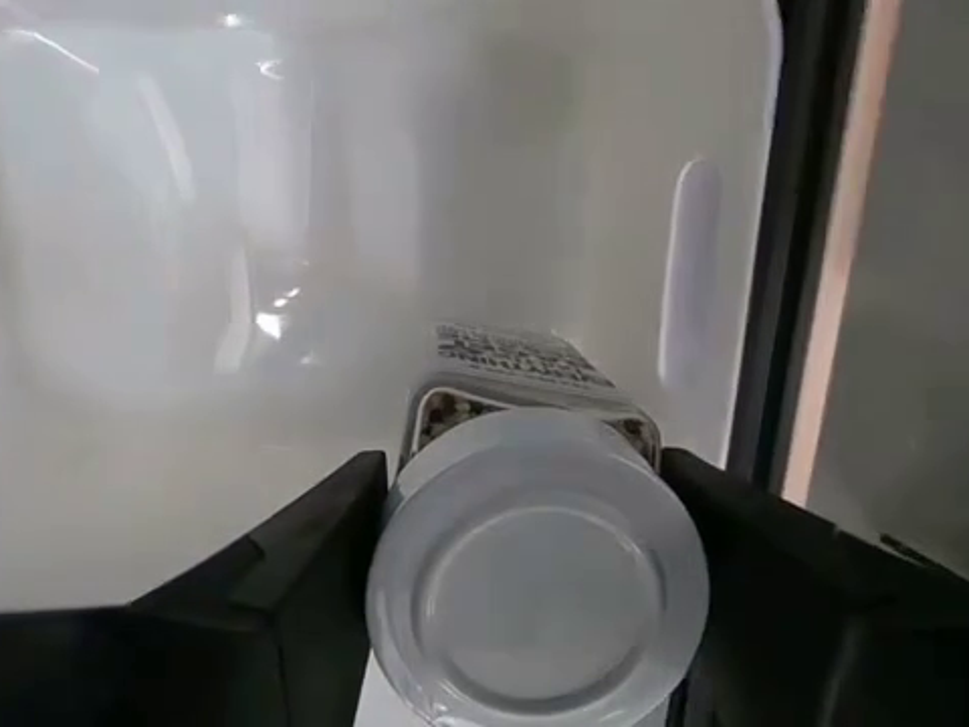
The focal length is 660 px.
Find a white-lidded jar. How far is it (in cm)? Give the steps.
Location: (542, 586)
Endpoints: (372, 567), (705, 567)
Size in the image = 705 - 372 = 333 px
Actual size ≈ 4.4 cm
Distance from the camera = focal length · actual size / size in the image = 660 · 4.4 / 333 = 8.7 cm
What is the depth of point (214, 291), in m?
0.20
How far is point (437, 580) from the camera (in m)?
0.08
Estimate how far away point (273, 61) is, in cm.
18.9
